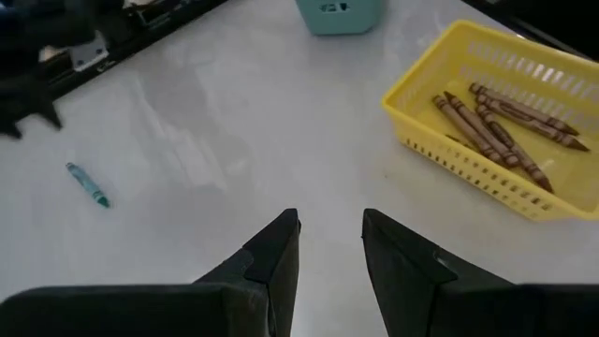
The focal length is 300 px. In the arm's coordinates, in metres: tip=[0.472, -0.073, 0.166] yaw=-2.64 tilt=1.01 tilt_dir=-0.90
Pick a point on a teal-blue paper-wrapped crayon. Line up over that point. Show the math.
Teal-blue paper-wrapped crayon: pixel (90, 187)
Going straight down, the gripper lands at: (368, 309)
Offset right in the picture ~ -0.283 m
Offset up in the picture ~ 0.135 m
Picture right, in the arm's axes = (cos(yaw), sin(yaw)) = (cos(-2.64), sin(-2.64)) = (-0.877, -0.481)
Picture up, in the arm's axes = (-sin(yaw), cos(yaw)) = (0.481, -0.877)
Move = offset right * picture right + offset up * picture up = -0.283 * (-0.877, -0.481) + 0.135 * (0.481, -0.877) = (0.313, 0.018) m
Target = tip + move = (0.472, -0.073) + (0.313, 0.018) = (0.785, -0.055) m
Distance to move = sqrt(0.313**2 + 0.018**2) = 0.314 m
Already lined up (within 0.02 m)? 0.314 >= 0.02, so no
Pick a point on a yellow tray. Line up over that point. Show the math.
Yellow tray: pixel (546, 78)
Going straight down, the gripper lands at: (368, 309)
Offset right in the picture ~ 0.164 m
Offset up in the picture ~ 0.149 m
Picture right, in the arm's axes = (cos(yaw), sin(yaw)) = (cos(-2.64), sin(-2.64)) = (-0.877, -0.481)
Picture up, in the arm's axes = (-sin(yaw), cos(yaw)) = (0.481, -0.877)
Move = offset right * picture right + offset up * picture up = 0.164 * (-0.877, -0.481) + 0.149 * (0.481, -0.877) = (-0.072, -0.210) m
Target = tip + move = (0.472, -0.073) + (-0.072, -0.210) = (0.400, -0.283) m
Distance to move = sqrt((-0.072)**2 + (-0.210)**2) = 0.222 m
Already lined up (within 0.02 m)? 0.222 >= 0.02, so no
